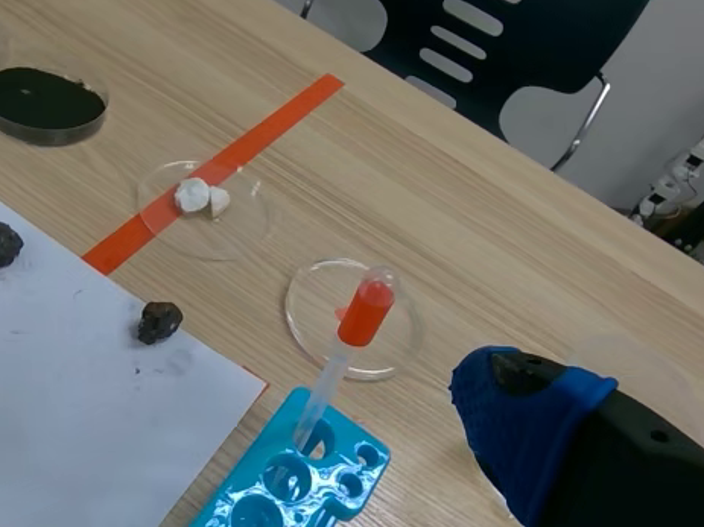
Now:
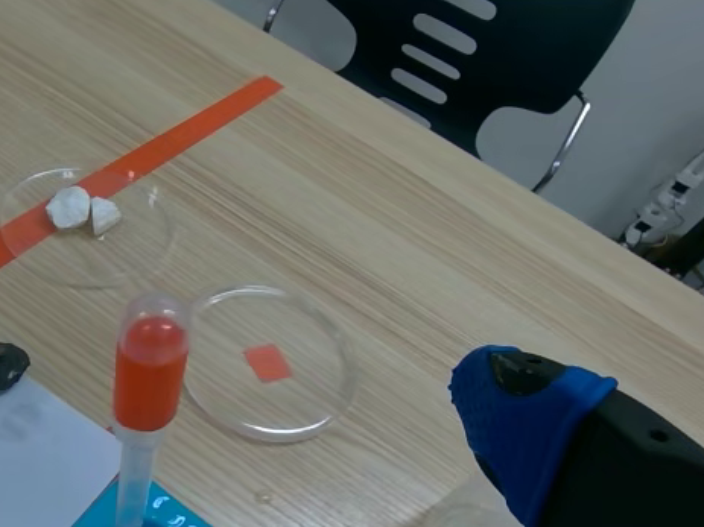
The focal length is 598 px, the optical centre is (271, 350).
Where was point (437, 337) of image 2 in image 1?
[482, 301]
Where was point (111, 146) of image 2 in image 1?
[213, 141]
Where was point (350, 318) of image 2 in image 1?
[413, 284]
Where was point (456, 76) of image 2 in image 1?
[483, 57]
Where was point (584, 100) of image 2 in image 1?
[604, 81]
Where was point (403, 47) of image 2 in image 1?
[432, 29]
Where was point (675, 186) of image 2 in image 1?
[690, 159]
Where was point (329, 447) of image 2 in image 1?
[404, 384]
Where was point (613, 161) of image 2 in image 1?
[630, 135]
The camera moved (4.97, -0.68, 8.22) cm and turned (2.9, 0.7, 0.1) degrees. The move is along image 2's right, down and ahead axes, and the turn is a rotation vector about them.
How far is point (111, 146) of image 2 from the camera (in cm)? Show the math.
Same point in image 1: (213, 141)
Lens distortion: small
Without the rotation = (213, 141) rotated by (-2.9, -0.7, -0.1) degrees = (206, 174)
Parallax in x = 206 − 111 = 95 px
Pixels from centre = 206 − 271 = -65 px
Depth = (focal length × move right − pixels from centre × move ahead) / parallax = (598 × 4.97 − (-65) × 8.22) / 95 = (2972.06 − (-534.3)) / 95 = 3506.36 / 95 = 36.9 cm
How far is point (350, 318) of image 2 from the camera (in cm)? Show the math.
Same point in image 1: (413, 284)
Lens distortion: small
Without the rotation = (413, 284) rotated by (-2.9, -0.7, -0.1) degrees = (405, 314)
Parallax in x = 405 − 350 = 55 px
Pixels from centre = 405 − 271 = 134 px
Depth = (focal length × move right − pixels from centre × move ahead) / parallax = (598 × 4.97 − 134 × 8.22) / 55 = (2972.06 − 1101.48) / 55 = 1870.58 / 55 = 34.0 cm
